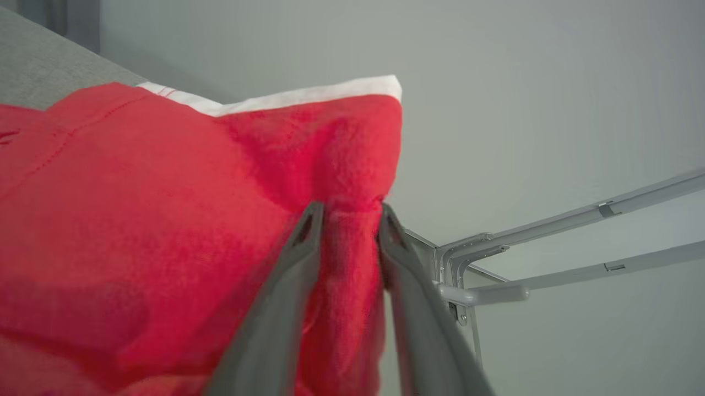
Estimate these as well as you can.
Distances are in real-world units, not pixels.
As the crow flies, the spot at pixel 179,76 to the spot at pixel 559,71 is 634 mm.
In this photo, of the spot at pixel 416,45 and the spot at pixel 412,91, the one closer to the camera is the spot at pixel 416,45.
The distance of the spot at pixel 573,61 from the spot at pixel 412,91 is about 240 mm.
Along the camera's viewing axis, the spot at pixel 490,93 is 468 mm out.
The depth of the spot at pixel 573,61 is 390 mm.
